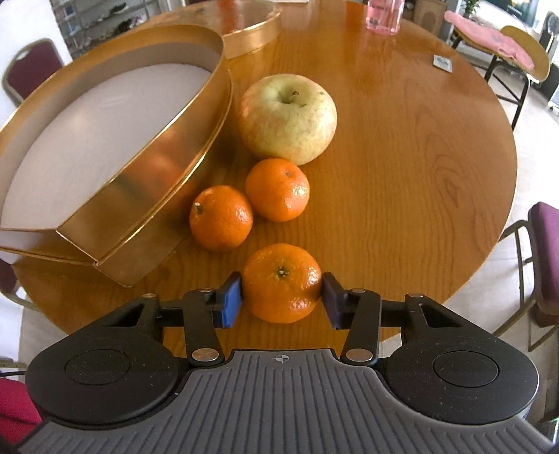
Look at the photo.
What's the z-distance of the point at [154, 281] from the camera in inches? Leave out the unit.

6.9

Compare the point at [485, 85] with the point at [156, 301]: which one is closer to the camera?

point at [156, 301]

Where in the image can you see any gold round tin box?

[147, 168]

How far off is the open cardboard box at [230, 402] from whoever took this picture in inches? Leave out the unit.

Not in view.

